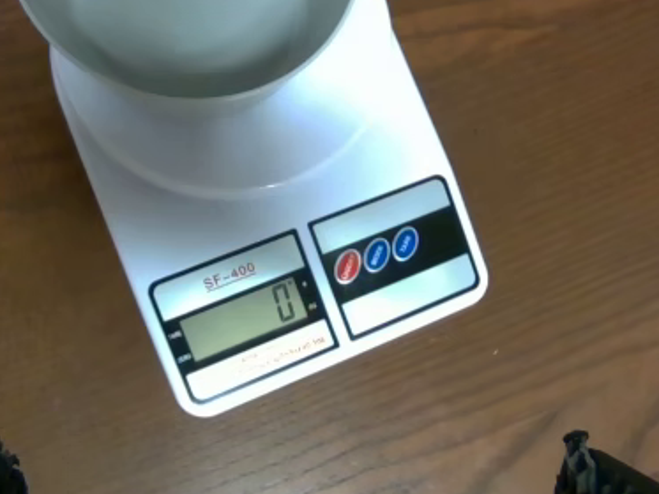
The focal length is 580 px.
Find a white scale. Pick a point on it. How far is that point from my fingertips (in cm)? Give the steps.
Where the fingertips would meet: pixel (288, 480), depth ≈ 9.5 cm
White scale: pixel (297, 265), depth ≈ 25.0 cm
Forward = object depth − fingertip depth = 25.0 − 9.5 = 15.5 cm
Right of the fingertips ≈ 0.3 cm
Down from the fingertips ≈ -3.9 cm
Total distance = √(forward² + right² + down²) = √(15.5² + 0.3² + (-3.9)²) = 16.0 cm
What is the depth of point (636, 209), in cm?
30.0
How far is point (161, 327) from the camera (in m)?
0.239
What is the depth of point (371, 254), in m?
0.256
